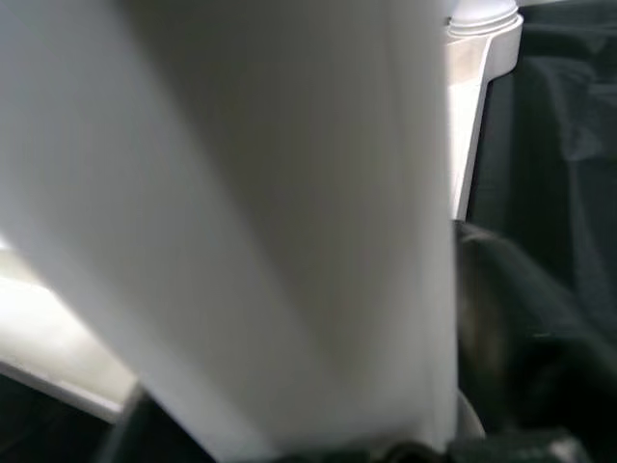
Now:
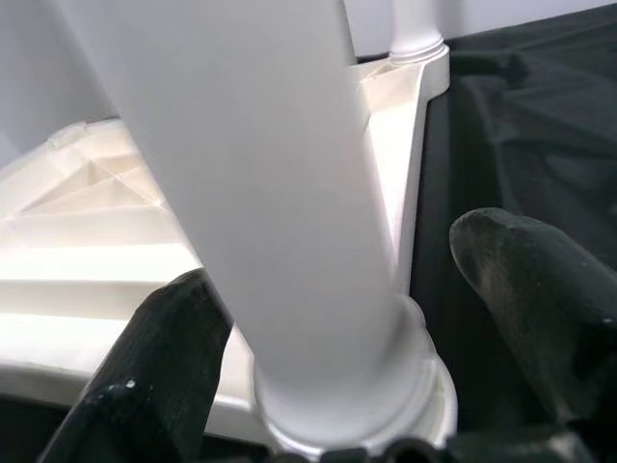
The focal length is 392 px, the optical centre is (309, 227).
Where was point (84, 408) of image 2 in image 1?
on the gripper
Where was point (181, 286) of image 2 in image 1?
on the gripper
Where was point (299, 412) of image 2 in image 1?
out of view
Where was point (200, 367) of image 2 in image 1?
on the gripper
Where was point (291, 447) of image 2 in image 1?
out of view
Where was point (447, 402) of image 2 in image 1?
out of view
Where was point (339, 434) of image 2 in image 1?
out of view
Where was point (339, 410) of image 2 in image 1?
out of view
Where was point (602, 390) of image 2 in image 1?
on the gripper
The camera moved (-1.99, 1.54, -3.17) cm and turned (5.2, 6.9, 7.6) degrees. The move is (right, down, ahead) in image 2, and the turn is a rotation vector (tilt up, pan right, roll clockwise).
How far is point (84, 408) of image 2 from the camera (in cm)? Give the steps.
In image 1: it moves with the camera, so can't triangulate
Depth by eye ~ 5.8 cm
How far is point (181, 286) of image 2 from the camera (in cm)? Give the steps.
In image 1: it moves with the camera, so can't triangulate
Depth by eye ~ 7.6 cm
